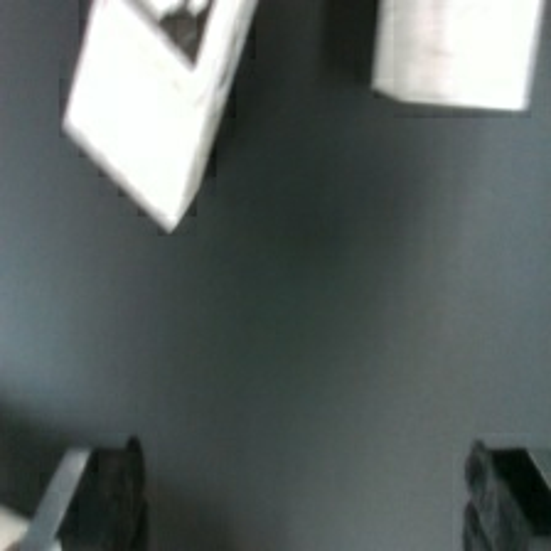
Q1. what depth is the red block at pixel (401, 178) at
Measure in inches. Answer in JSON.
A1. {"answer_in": null}

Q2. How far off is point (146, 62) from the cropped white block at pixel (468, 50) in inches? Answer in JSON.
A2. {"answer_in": 3.0}

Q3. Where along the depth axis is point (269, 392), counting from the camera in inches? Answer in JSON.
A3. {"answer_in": 5.6}

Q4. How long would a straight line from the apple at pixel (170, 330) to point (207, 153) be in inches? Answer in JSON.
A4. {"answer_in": null}

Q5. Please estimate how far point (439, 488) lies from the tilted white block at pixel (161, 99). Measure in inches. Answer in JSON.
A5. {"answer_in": 5.0}

